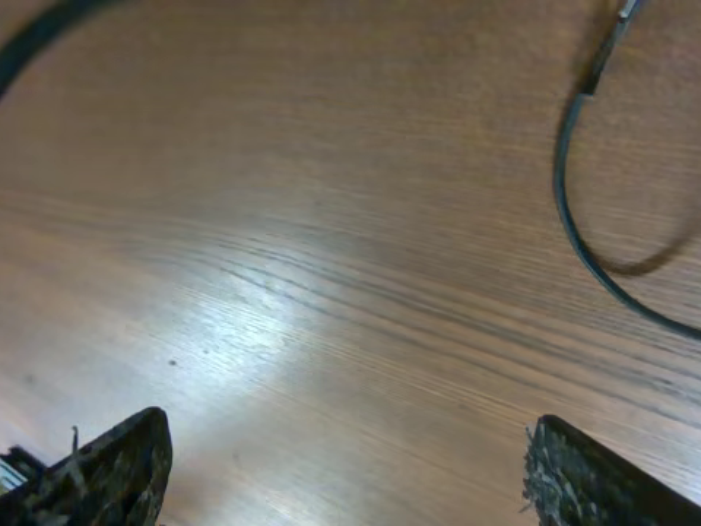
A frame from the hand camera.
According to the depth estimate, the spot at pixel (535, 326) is 8.2 in from the camera.
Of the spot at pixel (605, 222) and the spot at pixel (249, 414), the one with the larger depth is the spot at pixel (249, 414).
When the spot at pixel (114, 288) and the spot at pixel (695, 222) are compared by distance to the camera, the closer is the spot at pixel (695, 222).
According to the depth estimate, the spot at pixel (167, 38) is 10.9 in from the camera.
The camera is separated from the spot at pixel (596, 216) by 7.2 in.
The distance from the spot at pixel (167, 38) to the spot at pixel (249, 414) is 9.7 in.
